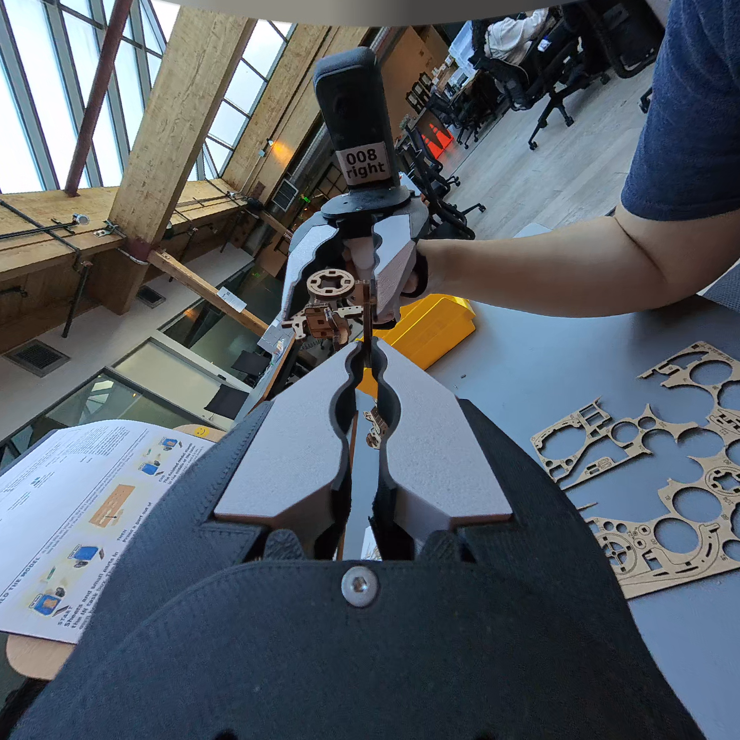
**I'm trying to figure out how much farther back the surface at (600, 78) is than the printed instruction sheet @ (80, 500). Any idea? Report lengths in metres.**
2.304 m.

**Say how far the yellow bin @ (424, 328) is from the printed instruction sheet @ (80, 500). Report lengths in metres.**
0.588 m.

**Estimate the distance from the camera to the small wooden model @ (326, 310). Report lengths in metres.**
0.133 m.

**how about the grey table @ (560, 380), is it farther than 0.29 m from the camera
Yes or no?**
Yes.

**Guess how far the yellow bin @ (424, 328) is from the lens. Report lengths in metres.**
0.596 m.

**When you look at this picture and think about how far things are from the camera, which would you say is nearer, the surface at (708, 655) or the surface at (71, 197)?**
The surface at (708, 655).

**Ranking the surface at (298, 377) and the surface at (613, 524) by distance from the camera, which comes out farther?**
The surface at (298, 377).

